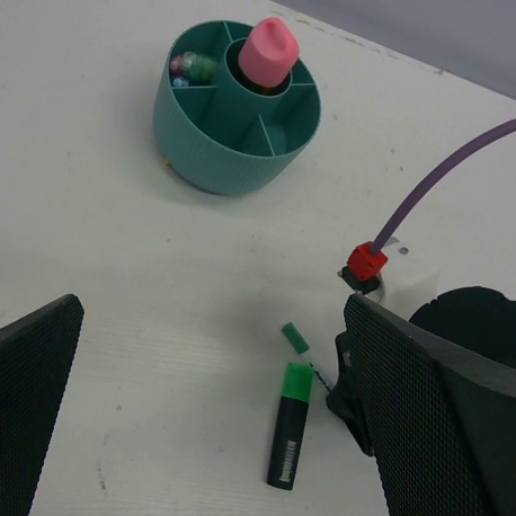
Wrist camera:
Q1. Would the pink marker near 268,53 make it through a 17 mm-wide passage?
A1. No.

Q2. Can you tell how far the pink marker near 268,53 is from the camera in mm? Number only.
A2. 335

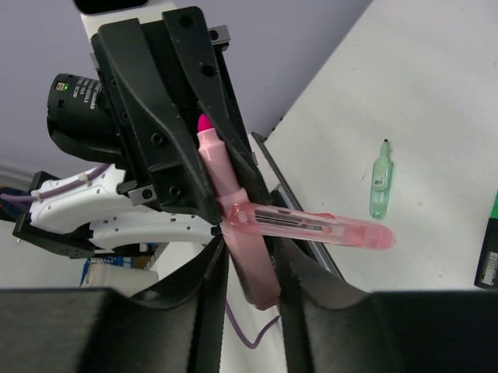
Q3. Can you tell how far the pale green marker near 383,166 is from the camera in mm? Number only.
A3. 433

